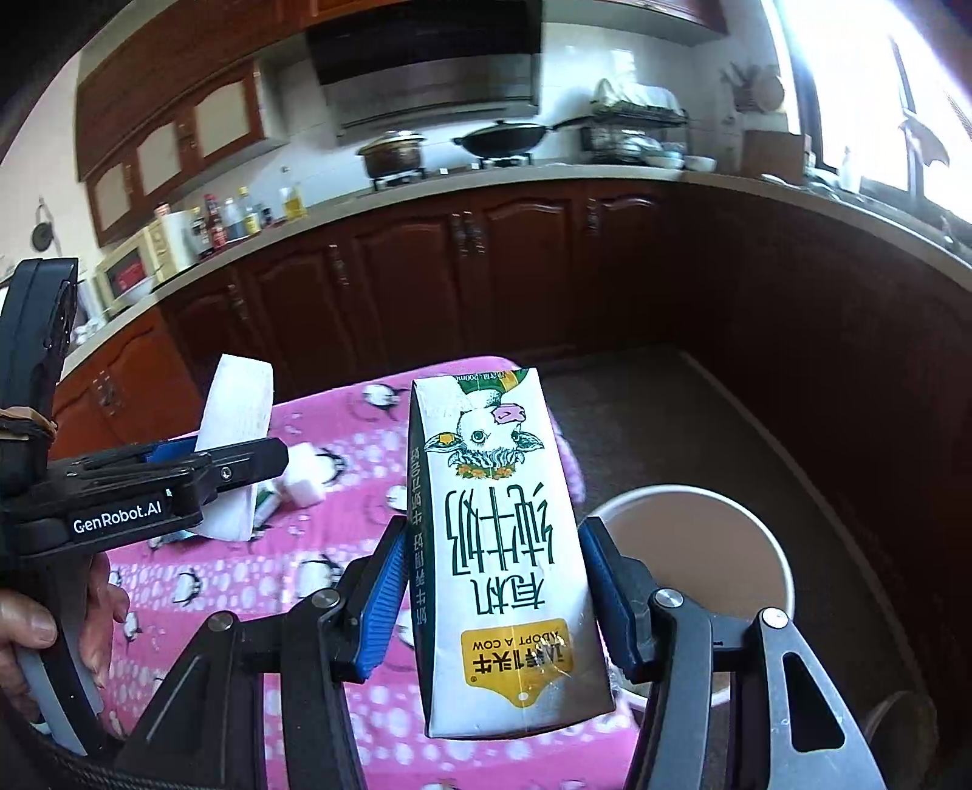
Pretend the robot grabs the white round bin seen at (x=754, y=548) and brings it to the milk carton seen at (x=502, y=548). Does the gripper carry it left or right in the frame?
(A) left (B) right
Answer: A
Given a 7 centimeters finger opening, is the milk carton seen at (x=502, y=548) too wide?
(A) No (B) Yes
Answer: A
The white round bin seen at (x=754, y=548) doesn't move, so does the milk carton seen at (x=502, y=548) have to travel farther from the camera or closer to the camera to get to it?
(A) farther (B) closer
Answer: A
